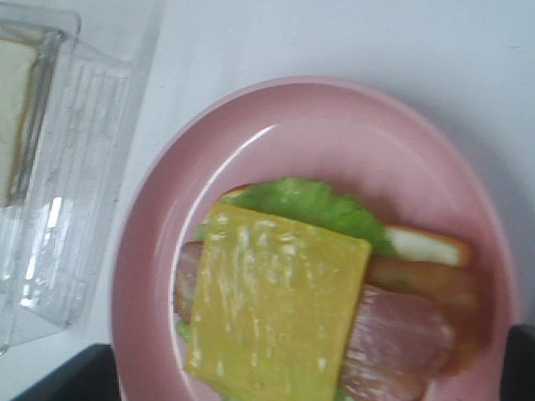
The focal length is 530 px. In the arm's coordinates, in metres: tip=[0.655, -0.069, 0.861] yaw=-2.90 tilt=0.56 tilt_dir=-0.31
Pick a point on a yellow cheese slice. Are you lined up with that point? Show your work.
Yellow cheese slice: at (280, 278)
Going straight down, the gripper lands at: (415, 295)
Gap right in the picture ≈ -0.060 m
Gap up in the picture ≈ 0.001 m
Picture right, in the arm's axes = (cos(yaw), sin(yaw)) = (cos(-2.90), sin(-2.90)) = (-0.971, -0.239)
Picture up, in the arm's axes = (-sin(yaw), cos(yaw)) = (0.239, -0.971)
Move = gap right × picture right + gap up × picture up = -0.060 × (-0.971, -0.239) + 0.001 × (0.239, -0.971) = (0.058, 0.013) m
Goal = tip + move = (0.655, -0.069) + (0.058, 0.013) = (0.713, -0.056) m
Length of the move = √(0.058² + 0.013²) = 0.059 m
Lined up (within 0.02 m)? 0.059 ≥ 0.02, so no
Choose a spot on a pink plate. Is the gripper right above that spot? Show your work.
Pink plate: at (337, 132)
Going straight down, the gripper lands at: (415, 295)
Gap right in the picture ≈ -0.049 m
Gap up in the picture ≈ 0.070 m
Picture right, in the arm's axes = (cos(yaw), sin(yaw)) = (cos(-2.90), sin(-2.90)) = (-0.971, -0.239)
Picture up, in the arm's axes = (-sin(yaw), cos(yaw)) = (0.239, -0.971)
Move = gap right × picture right + gap up × picture up = -0.049 × (-0.971, -0.239) + 0.070 × (0.239, -0.971) = (0.064, -0.056) m
Goal = tip + move = (0.655, -0.069) + (0.064, -0.056) = (0.719, -0.125) m
Length of the move = √(0.064² + (-0.056)²) = 0.085 m
Lined up (within 0.02 m)? 0.085 ≥ 0.02, so no
